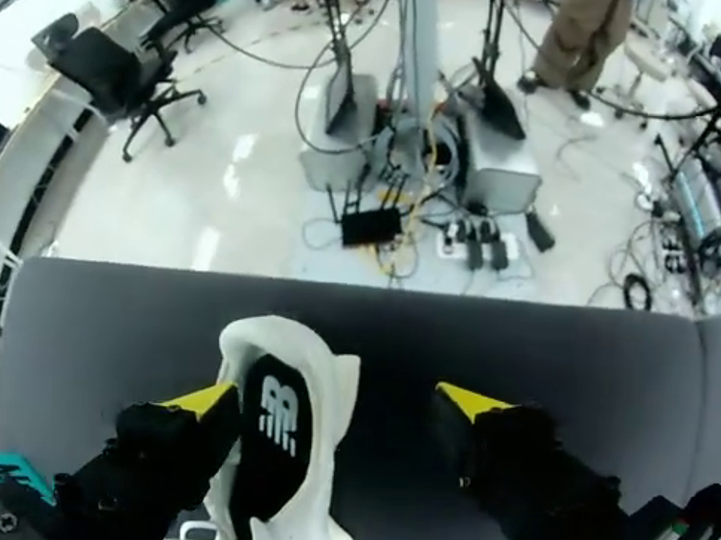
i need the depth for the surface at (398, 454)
Close to 9.0 in.
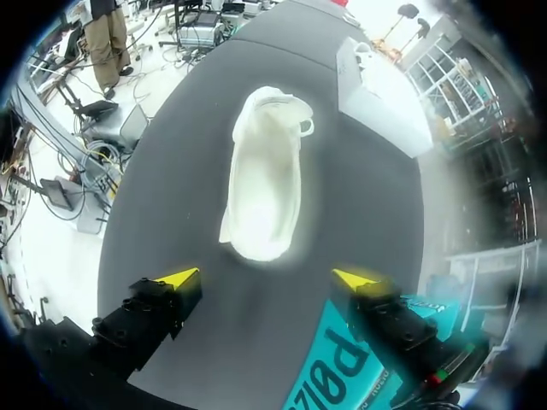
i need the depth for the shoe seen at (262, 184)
Close to 7.3 in.
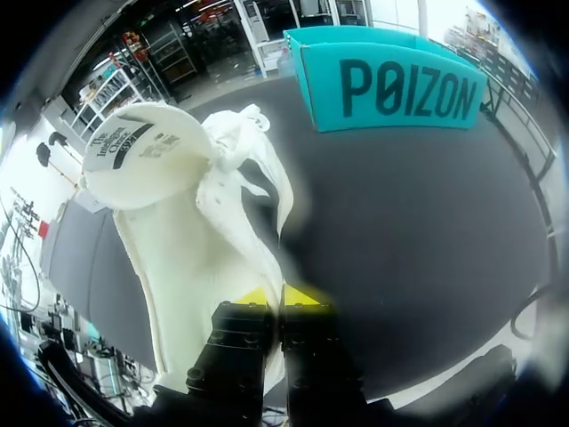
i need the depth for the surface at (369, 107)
Close to 9.5 in.
